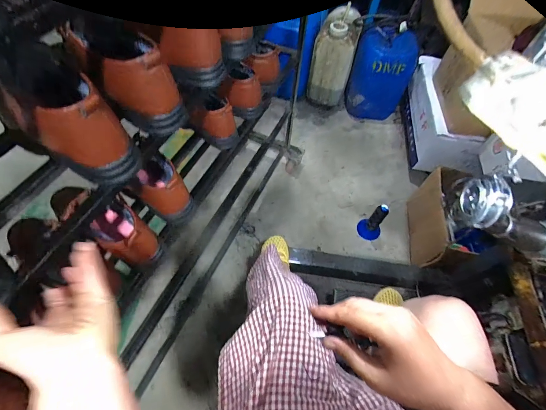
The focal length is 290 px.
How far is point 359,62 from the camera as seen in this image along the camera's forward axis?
1528 millimetres

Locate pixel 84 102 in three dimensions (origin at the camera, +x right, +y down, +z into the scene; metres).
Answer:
(-0.215, -0.117, 0.336)

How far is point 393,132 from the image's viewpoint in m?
1.668

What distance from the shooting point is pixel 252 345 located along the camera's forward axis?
1.695 feet

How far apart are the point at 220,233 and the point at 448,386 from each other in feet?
3.636

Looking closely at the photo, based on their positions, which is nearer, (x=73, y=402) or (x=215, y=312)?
(x=73, y=402)

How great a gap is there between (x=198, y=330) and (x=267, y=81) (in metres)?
0.891

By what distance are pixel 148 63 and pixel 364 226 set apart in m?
1.135

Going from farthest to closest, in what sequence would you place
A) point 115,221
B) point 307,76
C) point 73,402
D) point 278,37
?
point 307,76 → point 278,37 → point 115,221 → point 73,402

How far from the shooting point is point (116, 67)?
40.5cm

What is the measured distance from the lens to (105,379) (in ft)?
0.858

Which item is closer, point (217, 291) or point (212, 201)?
point (217, 291)

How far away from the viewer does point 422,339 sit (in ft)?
0.867

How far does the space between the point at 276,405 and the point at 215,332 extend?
716 millimetres

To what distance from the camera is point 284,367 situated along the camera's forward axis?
1.561ft

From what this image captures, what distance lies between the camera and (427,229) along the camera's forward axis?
1.141 m

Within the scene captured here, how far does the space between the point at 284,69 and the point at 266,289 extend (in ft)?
2.623

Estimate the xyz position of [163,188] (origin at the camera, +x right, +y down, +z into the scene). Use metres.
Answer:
(-0.216, -0.033, 0.578)

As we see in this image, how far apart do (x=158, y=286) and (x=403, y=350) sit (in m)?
1.095

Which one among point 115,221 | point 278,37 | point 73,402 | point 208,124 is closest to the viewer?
point 73,402

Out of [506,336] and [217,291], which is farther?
[217,291]

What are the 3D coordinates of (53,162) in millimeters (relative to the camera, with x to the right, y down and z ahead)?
(-334, -65, 448)

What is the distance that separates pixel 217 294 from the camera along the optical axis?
1.148 meters
